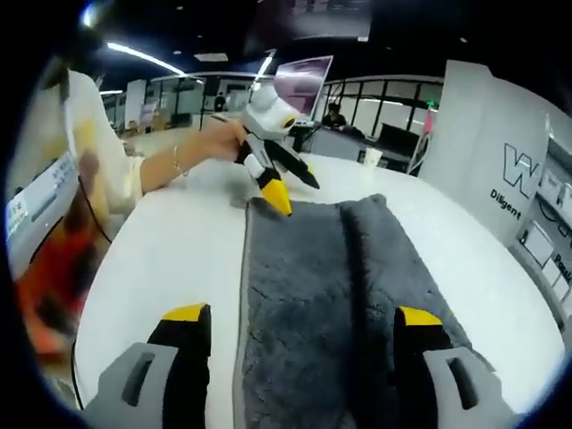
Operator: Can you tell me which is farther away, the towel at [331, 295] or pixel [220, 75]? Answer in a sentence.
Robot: Of the towel at [331, 295] and pixel [220, 75], the more distant from the viewpoint is pixel [220, 75].
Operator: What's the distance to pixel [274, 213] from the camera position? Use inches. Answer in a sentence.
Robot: The estimated depth of pixel [274, 213] from the camera is 10.9 in.
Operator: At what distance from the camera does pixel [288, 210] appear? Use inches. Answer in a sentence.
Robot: The z-distance from the camera to pixel [288, 210] is 9.6 in.
